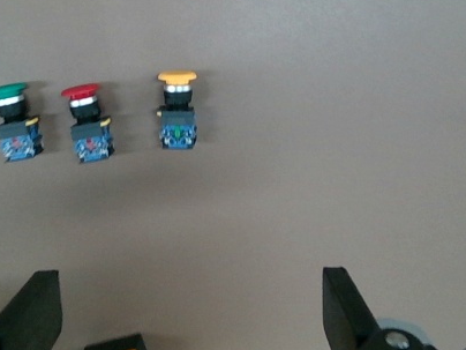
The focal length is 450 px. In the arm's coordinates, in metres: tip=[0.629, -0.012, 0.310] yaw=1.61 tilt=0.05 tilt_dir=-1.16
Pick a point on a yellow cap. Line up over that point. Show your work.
Yellow cap: at (175, 76)
Where the gripper would land: (220, 129)
Gap right in the image ~ -0.043 m
Gap up in the image ~ 0.060 m
Image right, in the arm's axes = (cos(yaw), sin(yaw)) = (cos(1.61), sin(1.61)) = (-0.039, 0.999)
Image up, in the arm's axes = (-sin(yaw), cos(yaw)) = (-0.999, -0.039)
Move = gap right * image right + gap up * image up = -0.043 * (-0.039, 0.999) + 0.060 * (-0.999, -0.039) = (-0.058, -0.045) m
Target = tip + move = (0.629, -0.012) + (-0.058, -0.045) = (0.571, -0.057) m
Length of the move = sqrt((-0.058)**2 + (-0.045)**2) = 0.073 m
Lined up already (within 0.02 m)? 0.073 >= 0.02, so no
